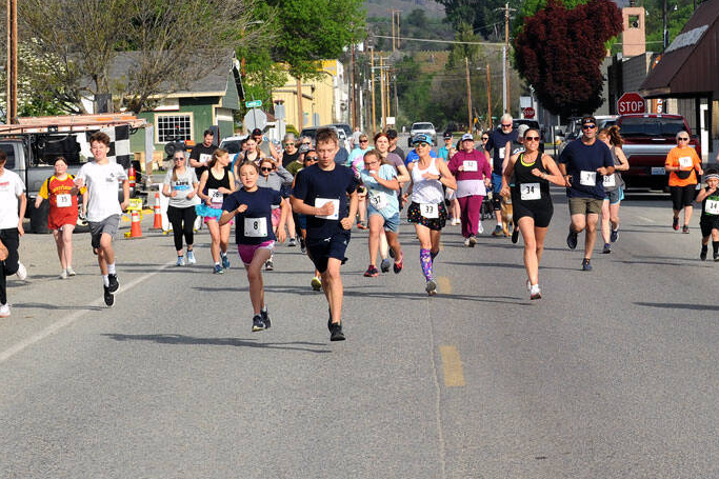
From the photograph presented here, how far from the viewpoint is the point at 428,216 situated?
14329 mm

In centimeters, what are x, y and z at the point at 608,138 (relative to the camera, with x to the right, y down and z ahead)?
(383, -155, 1917)

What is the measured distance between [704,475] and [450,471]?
1.31 m

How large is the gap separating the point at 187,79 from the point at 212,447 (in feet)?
136

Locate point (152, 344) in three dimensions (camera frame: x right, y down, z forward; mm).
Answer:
(-1860, 944, 11175)

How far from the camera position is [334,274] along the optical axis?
10689mm

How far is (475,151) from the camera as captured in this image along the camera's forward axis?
17.9 metres

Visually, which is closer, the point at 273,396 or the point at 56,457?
the point at 56,457

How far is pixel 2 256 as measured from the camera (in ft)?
31.1

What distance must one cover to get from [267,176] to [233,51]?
3914cm

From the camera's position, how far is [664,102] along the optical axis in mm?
62685

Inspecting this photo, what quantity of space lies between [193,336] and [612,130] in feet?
31.7

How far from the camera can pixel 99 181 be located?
14.2 meters

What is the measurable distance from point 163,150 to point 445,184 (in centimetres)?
4695

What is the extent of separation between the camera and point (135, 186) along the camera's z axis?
94.2 ft

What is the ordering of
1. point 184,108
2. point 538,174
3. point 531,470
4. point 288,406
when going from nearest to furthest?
point 531,470
point 288,406
point 538,174
point 184,108

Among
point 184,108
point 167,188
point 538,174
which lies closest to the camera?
point 538,174

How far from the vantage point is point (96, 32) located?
4468 cm

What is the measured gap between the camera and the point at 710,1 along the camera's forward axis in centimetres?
4648

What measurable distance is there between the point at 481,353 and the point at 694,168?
38.3 feet

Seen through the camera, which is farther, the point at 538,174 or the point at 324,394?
the point at 538,174

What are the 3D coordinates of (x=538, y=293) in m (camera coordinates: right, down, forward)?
(1.90, 0.57, 13.26)

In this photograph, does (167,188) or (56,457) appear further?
(167,188)
